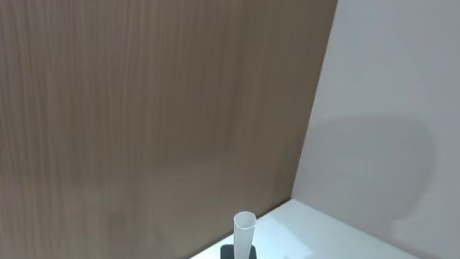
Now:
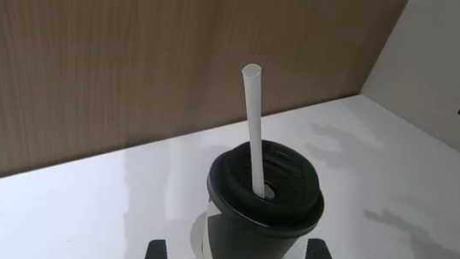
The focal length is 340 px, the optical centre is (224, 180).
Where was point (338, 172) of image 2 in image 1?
out of view
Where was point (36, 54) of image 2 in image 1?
out of view
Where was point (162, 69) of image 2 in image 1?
[87, 256]
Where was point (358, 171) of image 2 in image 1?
out of view
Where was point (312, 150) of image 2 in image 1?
out of view
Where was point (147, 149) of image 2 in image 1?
out of view
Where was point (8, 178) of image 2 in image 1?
out of view
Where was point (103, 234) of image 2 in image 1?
out of view
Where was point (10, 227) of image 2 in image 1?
out of view
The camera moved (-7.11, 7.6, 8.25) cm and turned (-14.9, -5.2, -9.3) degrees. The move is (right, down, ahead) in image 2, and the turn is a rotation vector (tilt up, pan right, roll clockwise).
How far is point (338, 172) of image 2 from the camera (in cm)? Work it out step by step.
Same point in image 1: out of view, so can't triangulate
Depth by eye ~ 49.2 cm
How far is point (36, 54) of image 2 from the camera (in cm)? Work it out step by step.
Same point in image 1: out of view, so can't triangulate
Depth by eye ~ 27.3 cm
